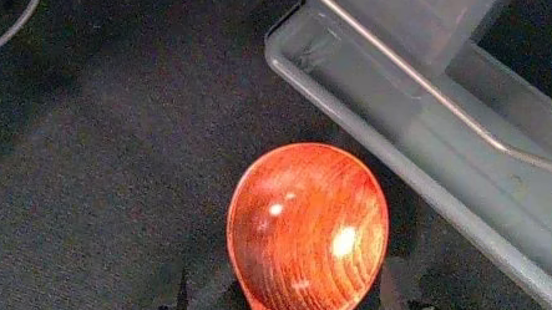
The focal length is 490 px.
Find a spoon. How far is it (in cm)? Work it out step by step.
Position in the image: (308, 209)
Opposite edges: (238, 278), (386, 232)
Size in pixels = sqrt((386 - 238)^2 + (278 - 232)^2) = 155 px
True size ≈ 5.9 cm
Depth = focal length * true size / size in pixels = 490 * 5.9 / 155 = 18.7 cm
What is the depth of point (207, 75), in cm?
23.6
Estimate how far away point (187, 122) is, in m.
0.23
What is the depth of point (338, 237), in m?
0.19
